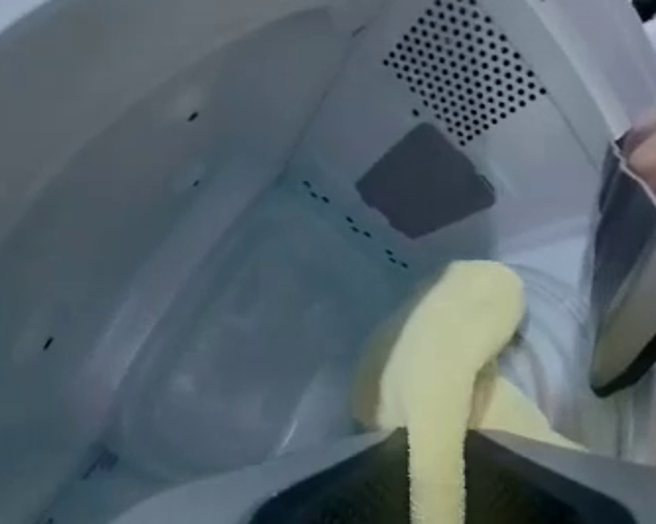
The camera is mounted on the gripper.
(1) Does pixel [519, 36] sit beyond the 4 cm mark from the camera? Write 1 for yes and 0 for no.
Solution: 1
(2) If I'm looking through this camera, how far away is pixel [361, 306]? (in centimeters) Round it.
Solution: 32
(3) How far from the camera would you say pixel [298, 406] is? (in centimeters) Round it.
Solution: 27
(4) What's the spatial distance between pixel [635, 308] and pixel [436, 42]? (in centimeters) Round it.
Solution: 14
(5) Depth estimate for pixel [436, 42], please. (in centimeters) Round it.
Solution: 12
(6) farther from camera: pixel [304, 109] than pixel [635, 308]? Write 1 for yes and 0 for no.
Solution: 1
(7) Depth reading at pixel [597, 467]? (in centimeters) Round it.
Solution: 4
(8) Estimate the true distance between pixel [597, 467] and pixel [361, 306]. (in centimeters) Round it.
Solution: 27
